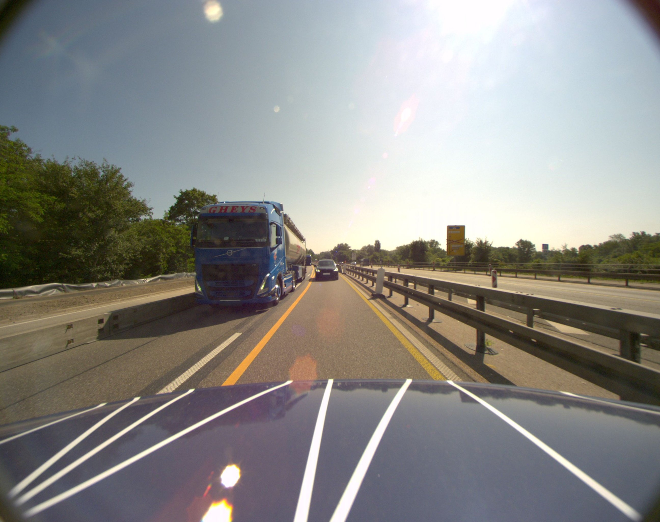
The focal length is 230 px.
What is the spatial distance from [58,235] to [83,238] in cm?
121

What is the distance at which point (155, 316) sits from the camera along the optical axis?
21.6 feet

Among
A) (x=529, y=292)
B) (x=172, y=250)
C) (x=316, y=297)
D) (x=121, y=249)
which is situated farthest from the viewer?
(x=172, y=250)

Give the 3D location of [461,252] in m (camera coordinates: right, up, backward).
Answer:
(22.12, 1.90, -39.36)

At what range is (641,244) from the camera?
223ft

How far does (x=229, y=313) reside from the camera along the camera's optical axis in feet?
25.7

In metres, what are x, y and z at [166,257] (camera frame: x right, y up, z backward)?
(-16.06, 0.63, -22.57)

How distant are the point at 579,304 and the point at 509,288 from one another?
522 centimetres

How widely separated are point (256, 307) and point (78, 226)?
17361 millimetres

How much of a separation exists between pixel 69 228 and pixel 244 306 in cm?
1760

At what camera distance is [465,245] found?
3926cm

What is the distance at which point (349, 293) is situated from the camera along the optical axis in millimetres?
10977

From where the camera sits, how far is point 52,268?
537 inches

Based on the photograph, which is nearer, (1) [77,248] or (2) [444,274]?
(1) [77,248]

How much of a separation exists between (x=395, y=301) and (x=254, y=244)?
226 inches

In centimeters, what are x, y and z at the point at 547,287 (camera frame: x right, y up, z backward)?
(1319, -148, -1412)

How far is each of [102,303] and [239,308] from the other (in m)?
6.59

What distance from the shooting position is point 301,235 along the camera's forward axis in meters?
18.1

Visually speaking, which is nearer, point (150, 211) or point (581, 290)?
point (581, 290)

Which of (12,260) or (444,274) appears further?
(444,274)

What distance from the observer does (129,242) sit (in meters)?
18.4

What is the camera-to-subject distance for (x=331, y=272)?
19.8 m

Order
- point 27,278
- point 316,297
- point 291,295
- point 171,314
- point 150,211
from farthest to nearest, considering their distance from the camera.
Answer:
point 150,211, point 27,278, point 291,295, point 316,297, point 171,314
